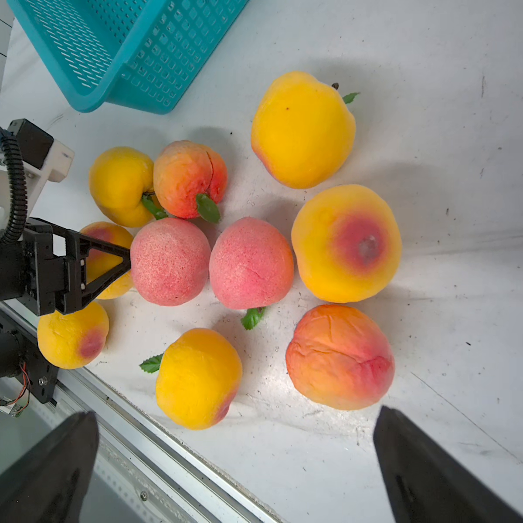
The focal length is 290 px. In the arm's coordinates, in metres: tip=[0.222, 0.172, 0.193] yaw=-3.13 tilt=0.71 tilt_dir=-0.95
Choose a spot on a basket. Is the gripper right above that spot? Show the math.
Basket: at (143, 59)
Where the gripper would land: (311, 359)
Error right in the picture ≈ -0.131 m
Error up in the picture ≈ 0.228 m
Picture right, in the arm's axes = (cos(yaw), sin(yaw)) = (cos(-3.13), sin(-3.13)) = (-1.000, -0.012)
Picture up, in the arm's axes = (-sin(yaw), cos(yaw)) = (0.012, -1.000)
Move = error right × picture right + error up × picture up = -0.131 × (-1.000, -0.012) + 0.228 × (0.012, -1.000) = (0.134, -0.226) m
Goal = tip + move = (0.222, 0.172) + (0.134, -0.226) = (0.356, -0.054) m
Distance to move = √(0.134² + (-0.226)²) = 0.263 m
Lined up (within 0.02 m)? 0.263 ≥ 0.02, so no
